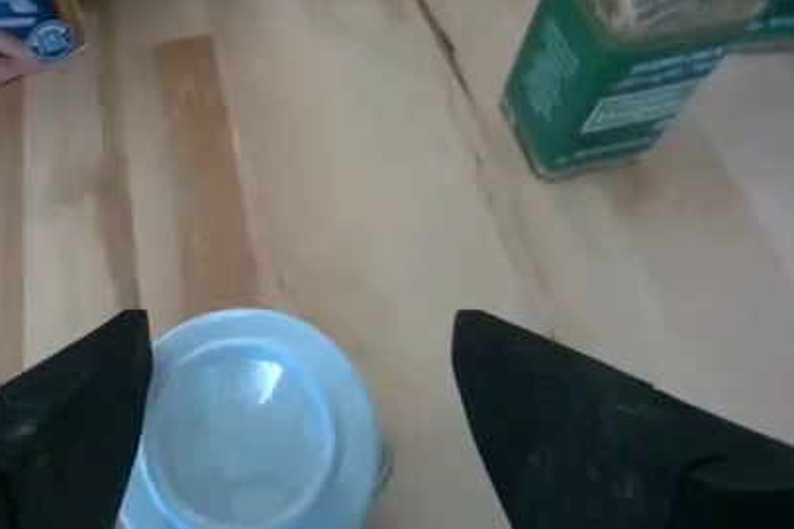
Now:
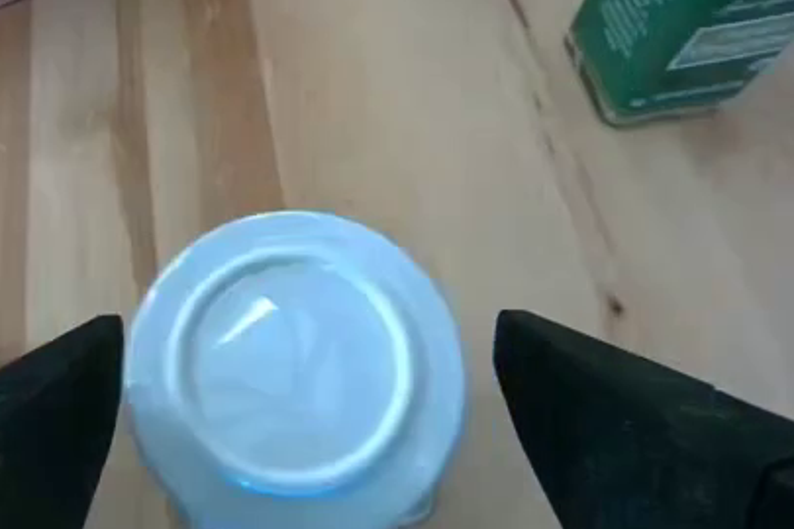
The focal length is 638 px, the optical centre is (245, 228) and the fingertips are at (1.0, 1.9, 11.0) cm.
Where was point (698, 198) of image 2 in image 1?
[621, 241]
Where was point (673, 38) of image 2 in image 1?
[581, 107]
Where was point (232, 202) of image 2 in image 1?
[208, 261]
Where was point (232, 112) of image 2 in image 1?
[206, 177]
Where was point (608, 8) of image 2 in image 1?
[530, 79]
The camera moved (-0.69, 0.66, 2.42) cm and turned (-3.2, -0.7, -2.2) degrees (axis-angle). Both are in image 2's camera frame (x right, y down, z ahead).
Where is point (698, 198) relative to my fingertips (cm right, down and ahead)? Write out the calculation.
Same point in image 1: (621, 241)
Lens distortion: small
With the camera's turn undone = (621, 241) rotated by (3.2, 0.7, 2.2) degrees = (631, 220)
Disparity in x = 631 − 698 = -67 px
Pixels from centre = 631 − 245 = 386 px
Depth = (focal length × move right − pixels from centre × move ahead) / disparity = (638 × (-0.69) − 386 × 2.42) / (-67) = (-440.22 − 934.12) / (-67) = -1374.34 / (-67) = 20.5 cm
Right of the camera ≈ 14.8 cm
Down from the camera ≈ -1.0 cm
From the fingertips = (right, down, depth) − fingertips = (14.8, -1.0, 20.5) − (1.0, 1.9, 11.0) = (13.8, -2.9, 9.5) cm
Between the fingers? no
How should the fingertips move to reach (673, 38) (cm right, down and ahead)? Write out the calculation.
Same point in image 1: (581, 107)
Lens distortion: small
With the camera's turn undone = (581, 107) rotated by (3.2, 0.7, 2.2) degrees = (600, 82)
Disparity in x = 600 − 673 = -73 px
Pixels from centre = 600 − 245 = 355 px
Depth = (focal length × move right − pixels from centre × move ahead) / disparity = (638 × (-0.69) − 355 × 2.42) / (-73) = (-440.22 − 859.1) / (-73) = -1299.32 / (-73) = 17.8 cm
Right of the camera ≈ 12.1 cm
Down from the camera ≈ -5.4 cm
From the fingertips = (right, down, depth) − fingertips = (12.1, -5.4, 17.8) − (1.0, 1.9, 11.0) = (11.1, -7.3, 6.8) cm
Between the fingers? no
